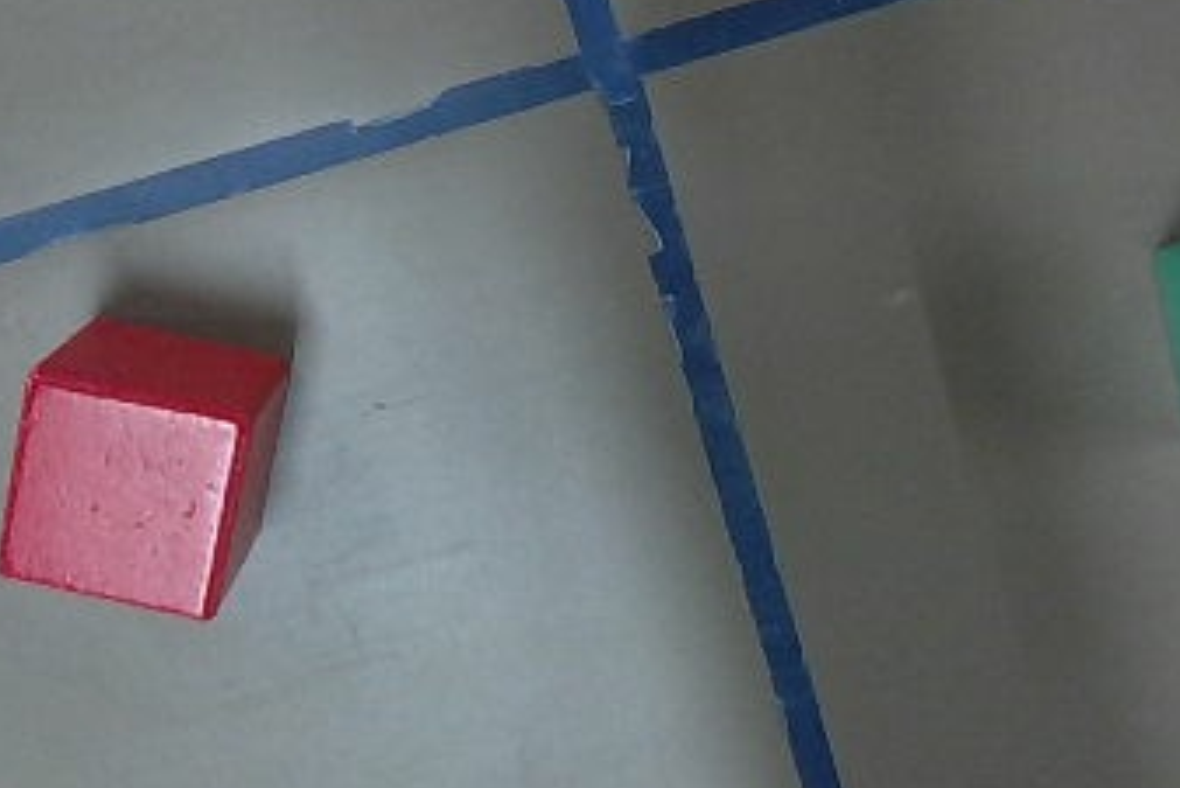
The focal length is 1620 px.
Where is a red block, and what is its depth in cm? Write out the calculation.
Location: (148, 425)
Edge pixels: (115, 598), (167, 333)
Size in the image = √((167 - 115)² + (598 - 333)²) = 270 px
Real size ≈ 6.3 cm
Depth = focal length · real size / size in the image = 1620 · 6.3 / 270 = 37.8 cm
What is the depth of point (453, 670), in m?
0.413
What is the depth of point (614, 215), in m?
0.389
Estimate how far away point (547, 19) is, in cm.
37.9
